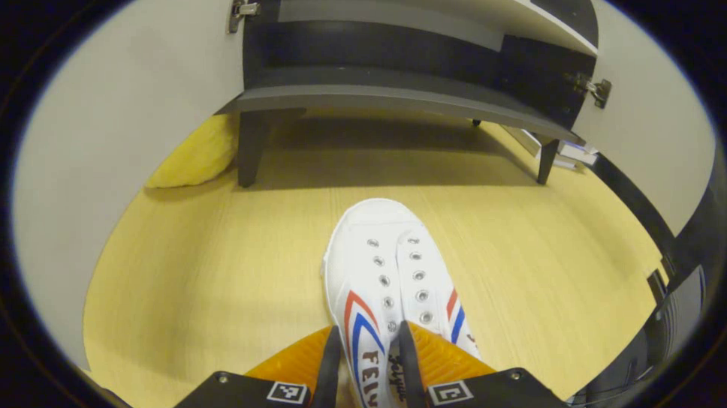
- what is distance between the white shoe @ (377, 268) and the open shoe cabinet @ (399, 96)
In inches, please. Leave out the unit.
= 7
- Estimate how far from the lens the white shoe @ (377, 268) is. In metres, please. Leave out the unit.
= 0.16
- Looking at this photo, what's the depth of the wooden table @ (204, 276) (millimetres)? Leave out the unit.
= 166
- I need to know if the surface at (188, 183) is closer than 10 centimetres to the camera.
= No
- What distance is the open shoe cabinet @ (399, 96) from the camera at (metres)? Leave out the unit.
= 0.20
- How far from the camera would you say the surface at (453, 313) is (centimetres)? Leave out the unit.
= 13
